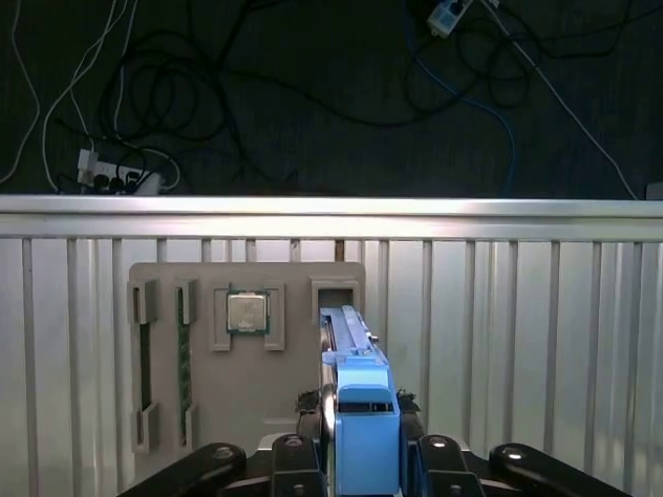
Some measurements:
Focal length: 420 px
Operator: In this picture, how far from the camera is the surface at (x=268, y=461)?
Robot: 11 cm.
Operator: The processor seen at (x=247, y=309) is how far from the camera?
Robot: 35 cm.
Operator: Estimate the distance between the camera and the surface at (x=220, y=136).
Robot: 116 cm.
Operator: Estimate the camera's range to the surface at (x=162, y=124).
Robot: 116 cm.
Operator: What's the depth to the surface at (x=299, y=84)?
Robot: 116 cm.
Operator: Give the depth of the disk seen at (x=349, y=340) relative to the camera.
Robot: 19 cm.
